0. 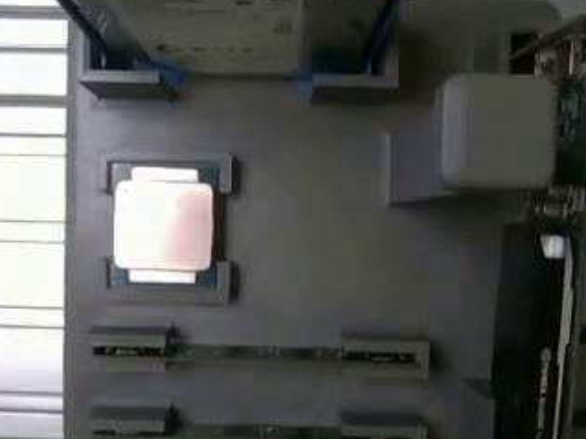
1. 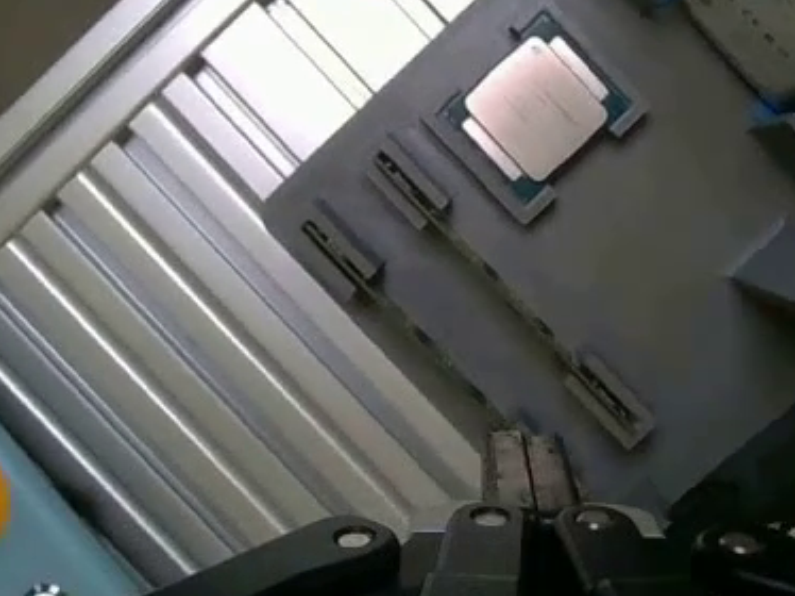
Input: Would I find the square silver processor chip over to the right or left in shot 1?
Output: right
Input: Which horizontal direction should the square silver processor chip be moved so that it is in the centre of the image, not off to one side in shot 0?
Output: right
